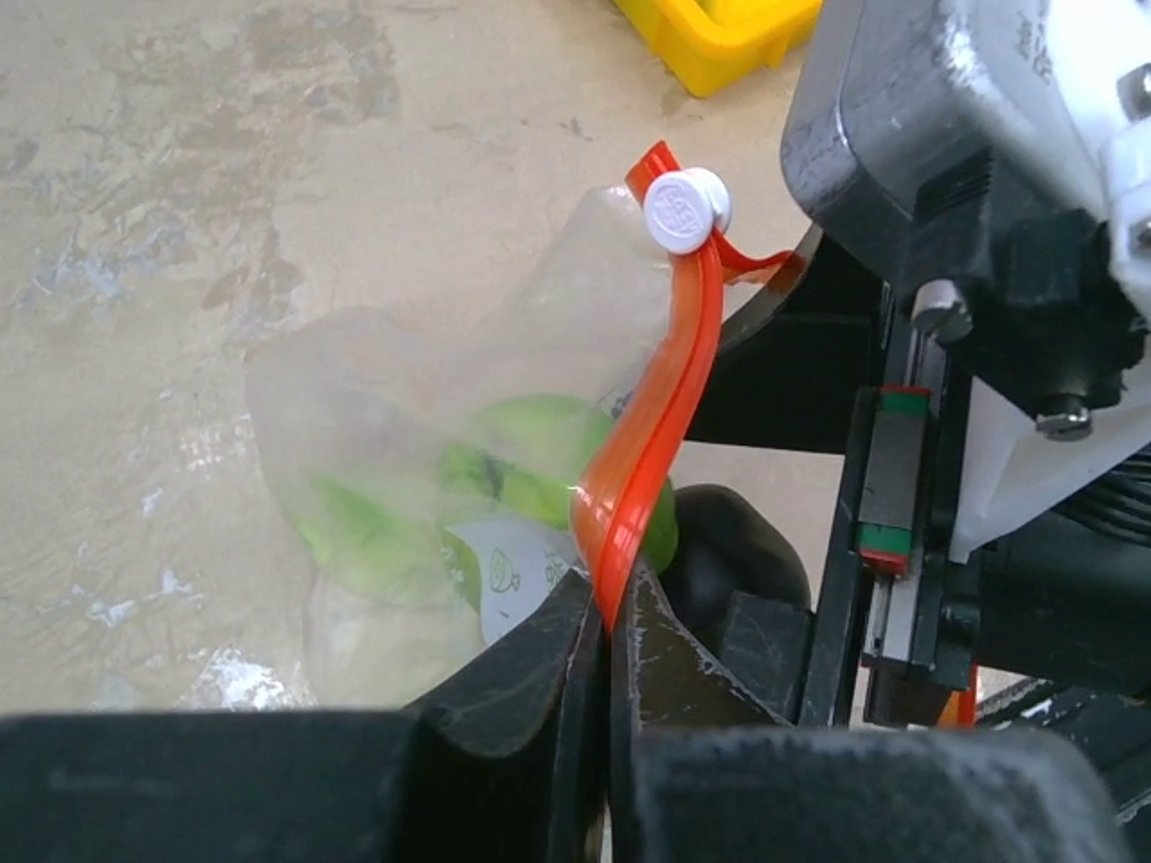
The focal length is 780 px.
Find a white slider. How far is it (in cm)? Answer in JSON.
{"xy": [686, 207], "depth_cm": 15.2}
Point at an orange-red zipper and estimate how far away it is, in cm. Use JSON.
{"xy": [662, 405], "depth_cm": 13.3}
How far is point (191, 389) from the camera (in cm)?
36.4
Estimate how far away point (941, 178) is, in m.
0.10
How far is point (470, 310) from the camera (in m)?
0.40
